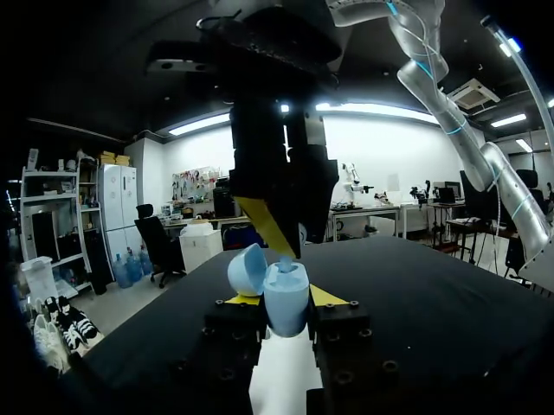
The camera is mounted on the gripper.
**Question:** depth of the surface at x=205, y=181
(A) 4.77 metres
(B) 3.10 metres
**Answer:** B

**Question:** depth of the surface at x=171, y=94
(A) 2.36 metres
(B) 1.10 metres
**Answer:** A

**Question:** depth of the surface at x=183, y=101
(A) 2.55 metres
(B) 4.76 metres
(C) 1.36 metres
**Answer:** A

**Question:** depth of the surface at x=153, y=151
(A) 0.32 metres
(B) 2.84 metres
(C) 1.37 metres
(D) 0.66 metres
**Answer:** B

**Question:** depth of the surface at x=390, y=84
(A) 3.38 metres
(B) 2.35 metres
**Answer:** B

